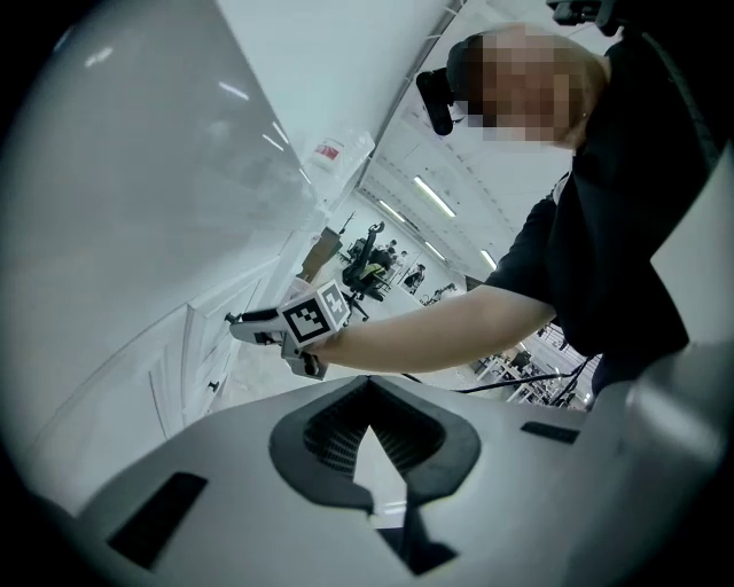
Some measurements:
depth of the surface at 354,279: 2.09 meters
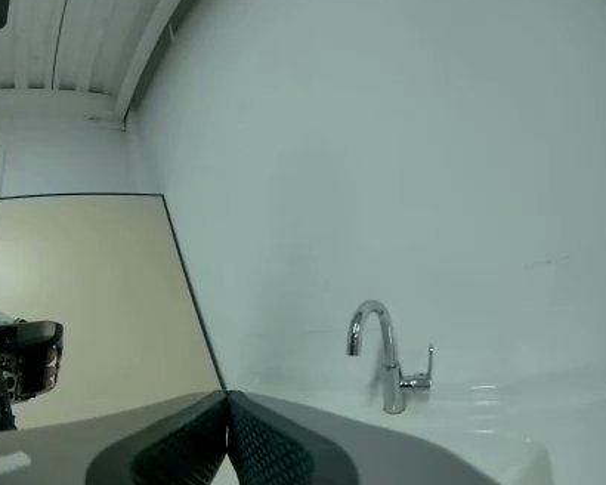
depth of the surface at 256,76: 0.73 meters
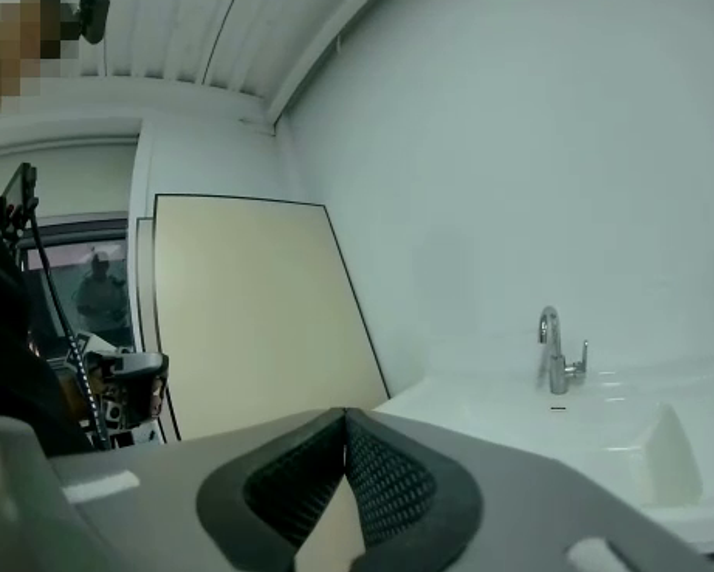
depth of the surface at 288,267: 1.08 meters
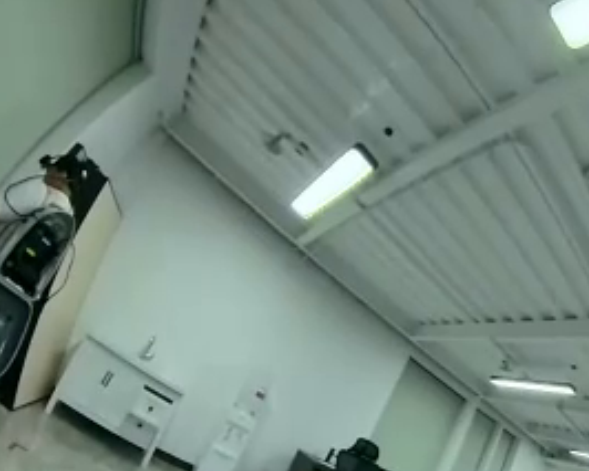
depth of the surface at 430,135: 2.12 meters
